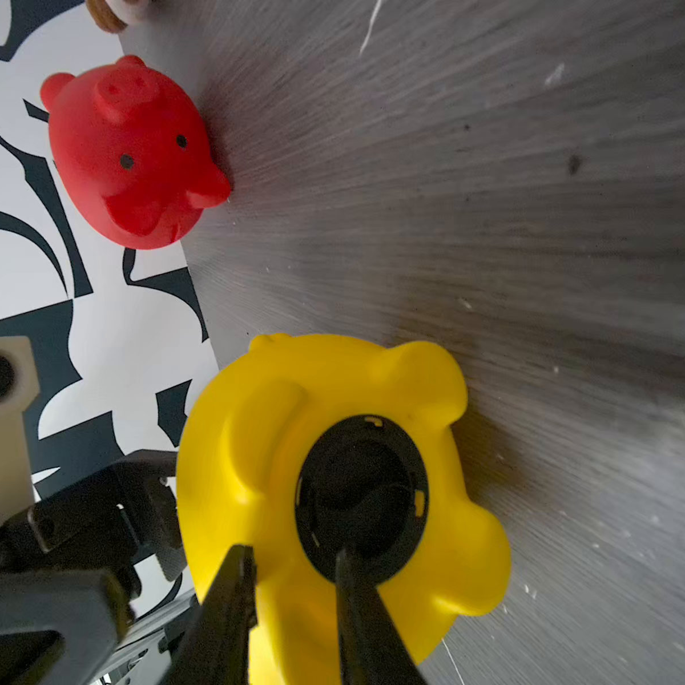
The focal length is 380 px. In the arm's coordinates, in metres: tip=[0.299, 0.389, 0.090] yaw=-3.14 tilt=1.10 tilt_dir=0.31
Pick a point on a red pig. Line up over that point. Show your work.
Red pig: pixel (141, 177)
Going straight down, the gripper lands at: (517, 440)
Offset right in the image ≈ -0.229 m
Offset up in the image ≈ 0.013 m
Image right, in the arm's axes = (cos(yaw), sin(yaw)) = (cos(-3.14), sin(-3.14)) = (-1.000, -0.002)
Image up, in the arm's axes = (-sin(yaw), cos(yaw)) = (0.002, -1.000)
Move = offset right × image right + offset up × image up = -0.229 × (-1.000, -0.002) + 0.013 × (0.002, -1.000) = (0.229, -0.013) m
Target = tip + move = (0.299, 0.389) + (0.229, -0.013) = (0.528, 0.376) m
Distance to move = √(0.229² + (-0.013)²) = 0.229 m
Lined up before moving (within 0.02 m)? 0.229 ≥ 0.02, so no
